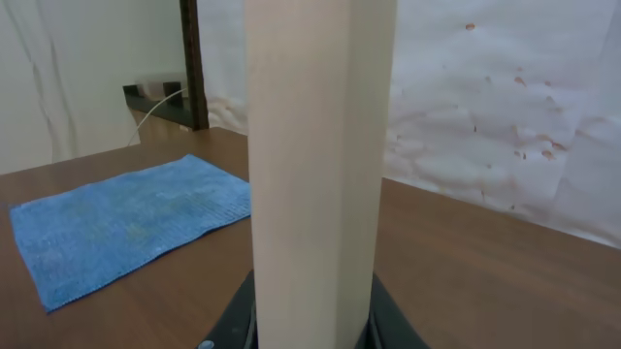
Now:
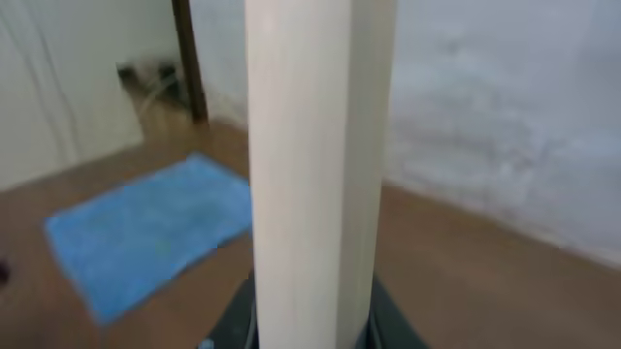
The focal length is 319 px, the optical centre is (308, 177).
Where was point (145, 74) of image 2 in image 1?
[151, 91]
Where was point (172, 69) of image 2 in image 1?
[178, 86]
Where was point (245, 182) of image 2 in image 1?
[243, 178]
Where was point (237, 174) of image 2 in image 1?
[233, 171]
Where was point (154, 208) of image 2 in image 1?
[138, 199]
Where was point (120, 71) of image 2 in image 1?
[126, 87]
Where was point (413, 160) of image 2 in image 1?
[426, 155]
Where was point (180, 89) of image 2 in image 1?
[184, 100]
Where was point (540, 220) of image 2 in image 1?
[577, 215]
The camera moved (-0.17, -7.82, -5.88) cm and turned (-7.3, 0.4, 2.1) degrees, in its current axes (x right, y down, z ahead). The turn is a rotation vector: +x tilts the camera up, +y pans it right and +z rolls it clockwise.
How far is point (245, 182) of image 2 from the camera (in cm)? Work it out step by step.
Same point in image 1: (243, 178)
Lens distortion: small
With the camera's turn undone = (243, 178) rotated by (7.3, -0.4, -2.1) degrees = (240, 140)
Disparity in y = 140 - 182 = -42 px
Pixels from centre = 140 - 177 = -37 px
Depth = (focal length * move down - pixels from centre * move ahead) / disparity = (319 * (-7.82) - (-37) * (-5.88)) / (-42) = (-2494.58 - 217.56) / (-42) = -2712.14 / (-42) = 64.6 cm
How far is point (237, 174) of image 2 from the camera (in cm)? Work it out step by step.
Same point in image 1: (233, 171)
Lens distortion: small
With the camera's turn undone = (233, 171) rotated by (7.3, -0.4, -2.1) degrees = (229, 133)
Disparity in y = 133 - 174 = -41 px
Pixels from centre = 133 - 177 = -44 px
Depth = (focal length * move down - pixels from centre * move ahead) / disparity = (319 * (-7.82) - (-44) * (-5.88)) / (-41) = (-2494.58 - 258.72) / (-41) = -2753.3 / (-41) = 67.2 cm
